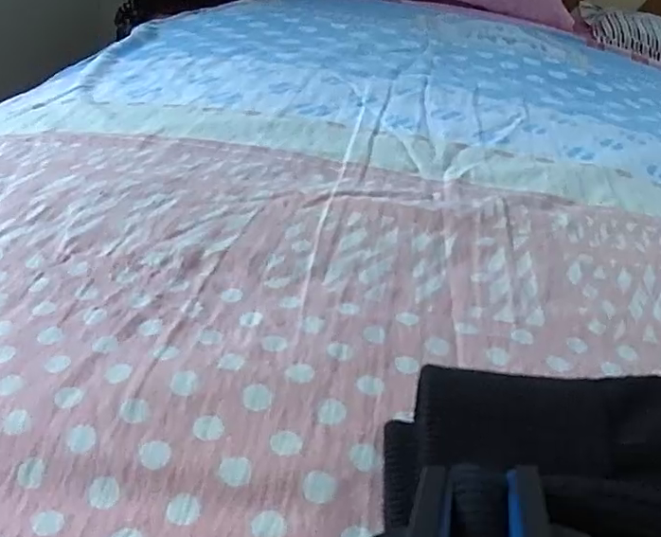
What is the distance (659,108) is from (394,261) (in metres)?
0.695

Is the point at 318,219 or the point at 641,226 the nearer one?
the point at 318,219

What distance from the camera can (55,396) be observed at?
0.172 metres

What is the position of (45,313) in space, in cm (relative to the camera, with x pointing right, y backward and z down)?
(-11.2, -20.7, 1.4)

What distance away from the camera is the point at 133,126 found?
380 mm

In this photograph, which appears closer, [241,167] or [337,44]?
[241,167]

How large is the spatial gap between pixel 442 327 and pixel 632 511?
0.126 m

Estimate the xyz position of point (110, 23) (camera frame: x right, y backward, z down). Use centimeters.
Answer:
(-78.3, -174.7, -82.5)

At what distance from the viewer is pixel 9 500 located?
0.453 ft

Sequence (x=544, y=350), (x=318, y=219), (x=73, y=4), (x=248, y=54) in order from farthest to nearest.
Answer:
(x=73, y=4) → (x=248, y=54) → (x=318, y=219) → (x=544, y=350)

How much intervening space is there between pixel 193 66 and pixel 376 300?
389mm

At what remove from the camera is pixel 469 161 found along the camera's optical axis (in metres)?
0.384

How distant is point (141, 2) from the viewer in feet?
4.491

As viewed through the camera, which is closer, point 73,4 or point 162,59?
point 162,59

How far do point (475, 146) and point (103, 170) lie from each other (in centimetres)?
25.8

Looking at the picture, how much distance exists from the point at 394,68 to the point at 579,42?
2.442 ft

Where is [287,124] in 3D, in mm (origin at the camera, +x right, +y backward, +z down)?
(-33, -404, -101)

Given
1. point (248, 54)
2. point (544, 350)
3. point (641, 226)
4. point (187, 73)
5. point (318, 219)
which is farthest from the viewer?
point (248, 54)

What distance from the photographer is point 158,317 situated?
0.693 feet

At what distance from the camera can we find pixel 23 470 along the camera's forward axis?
14.7 centimetres

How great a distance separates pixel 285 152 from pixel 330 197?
65 mm

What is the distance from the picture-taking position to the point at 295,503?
14.9 cm

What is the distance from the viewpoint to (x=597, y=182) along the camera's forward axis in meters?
0.381
